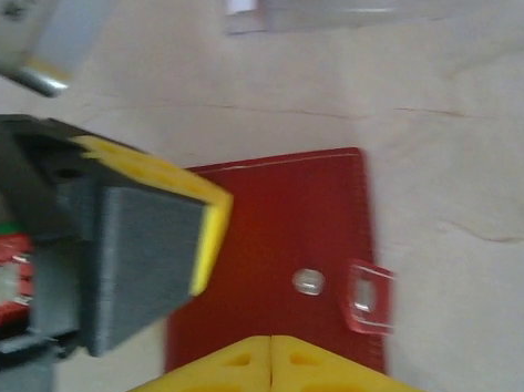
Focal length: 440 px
Query: If someone blew on the pale flat card at (31, 6) from the side facing the middle of the photo, which way would it drift in the image, left or right?
Result: left
Query: If the pale flat card at (31, 6) and the metal stud swapped places, would the pale flat card at (31, 6) end up farther right in the picture?
Result: yes
Query: Applying a synthetic depth-of-field filter focused right near the lens, which would lose more detail, the pale flat card at (31, 6) or the metal stud?
Result: the metal stud
Query: Cropping away the lower part of the picture bit by bit, which of the pale flat card at (31, 6) or the metal stud is the last to remain?
Result: the pale flat card
